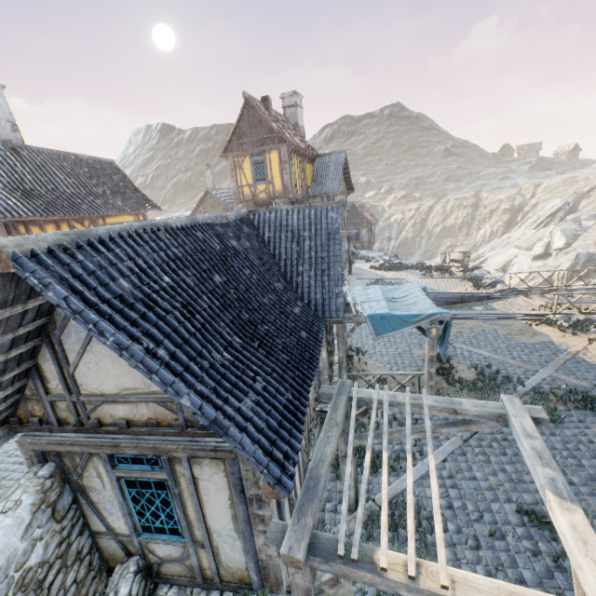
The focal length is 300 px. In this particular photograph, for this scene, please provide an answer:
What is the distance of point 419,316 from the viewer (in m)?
8.80

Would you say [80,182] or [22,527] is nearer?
[22,527]

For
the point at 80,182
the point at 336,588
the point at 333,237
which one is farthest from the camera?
the point at 80,182

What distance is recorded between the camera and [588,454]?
7273mm

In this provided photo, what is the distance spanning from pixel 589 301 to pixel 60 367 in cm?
2208

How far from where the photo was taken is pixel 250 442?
343cm

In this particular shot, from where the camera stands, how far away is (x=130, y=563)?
199 inches

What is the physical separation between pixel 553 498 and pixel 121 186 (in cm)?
2018

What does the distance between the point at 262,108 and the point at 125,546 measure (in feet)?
69.0

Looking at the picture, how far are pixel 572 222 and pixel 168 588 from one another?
177 feet

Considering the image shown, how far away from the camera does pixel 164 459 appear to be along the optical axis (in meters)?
4.30

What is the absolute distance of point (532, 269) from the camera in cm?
3822

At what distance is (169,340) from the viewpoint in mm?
3689

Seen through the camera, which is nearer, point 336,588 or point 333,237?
point 336,588

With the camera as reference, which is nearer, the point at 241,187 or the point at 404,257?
the point at 241,187

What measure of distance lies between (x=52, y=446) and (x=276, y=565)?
155 inches

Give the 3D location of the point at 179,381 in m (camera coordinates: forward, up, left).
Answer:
(3.39, -0.95, 1.35)

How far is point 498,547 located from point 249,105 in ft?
71.1

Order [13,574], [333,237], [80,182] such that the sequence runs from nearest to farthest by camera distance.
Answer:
[13,574]
[333,237]
[80,182]

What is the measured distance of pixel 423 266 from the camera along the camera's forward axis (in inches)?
1025

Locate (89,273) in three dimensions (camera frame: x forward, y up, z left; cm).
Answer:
(349, 29, 244)

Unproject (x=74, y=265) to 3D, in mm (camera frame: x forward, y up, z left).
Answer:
(3350, 361, 2517)

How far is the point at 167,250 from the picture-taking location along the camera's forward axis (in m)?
4.94
